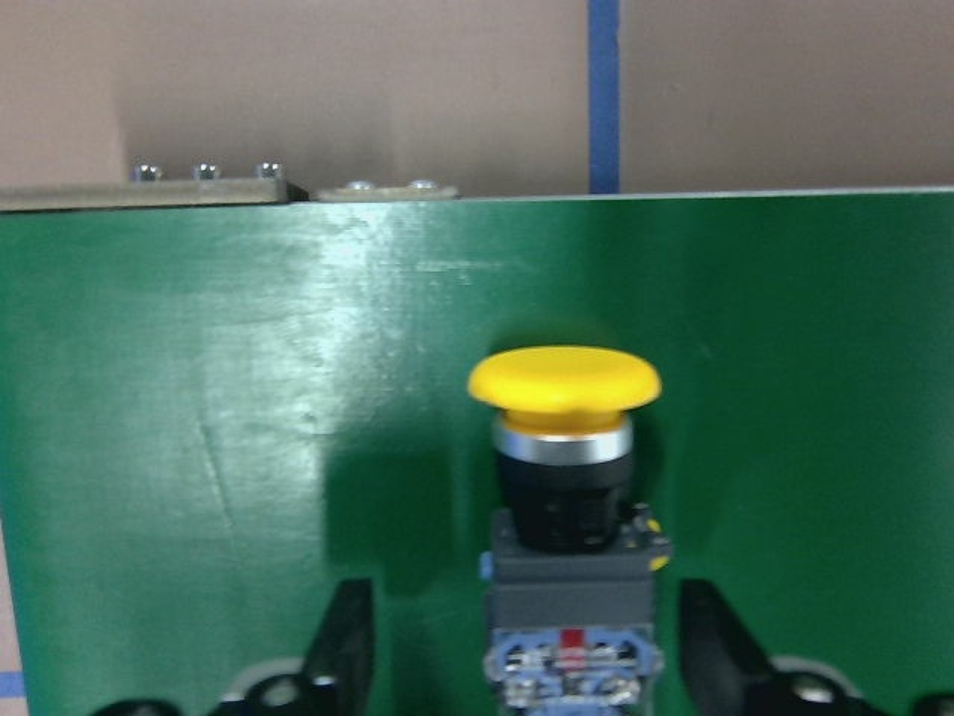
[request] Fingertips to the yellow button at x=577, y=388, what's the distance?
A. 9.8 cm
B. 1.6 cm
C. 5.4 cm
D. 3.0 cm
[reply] C.
